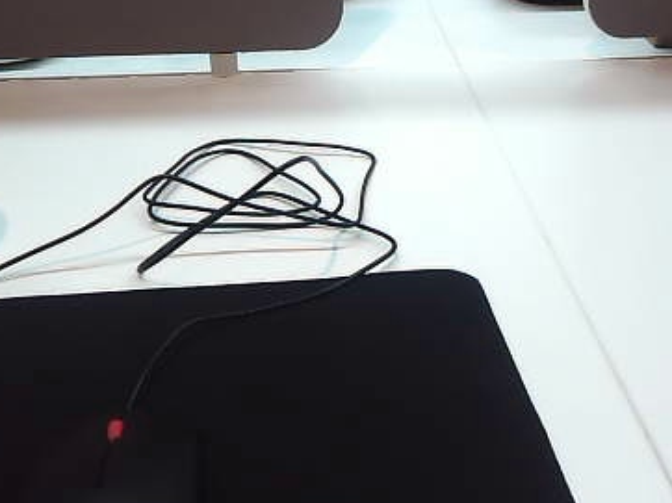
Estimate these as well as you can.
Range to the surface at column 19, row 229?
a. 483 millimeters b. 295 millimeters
a.
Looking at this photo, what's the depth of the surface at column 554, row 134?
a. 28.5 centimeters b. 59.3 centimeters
b.
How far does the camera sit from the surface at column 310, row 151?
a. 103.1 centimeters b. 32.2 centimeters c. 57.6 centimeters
c.
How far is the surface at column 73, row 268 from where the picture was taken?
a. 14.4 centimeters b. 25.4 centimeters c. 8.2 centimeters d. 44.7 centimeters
d.
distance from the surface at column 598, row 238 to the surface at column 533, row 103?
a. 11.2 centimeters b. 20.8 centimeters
b.
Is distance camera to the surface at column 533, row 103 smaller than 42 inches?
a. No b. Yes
b.
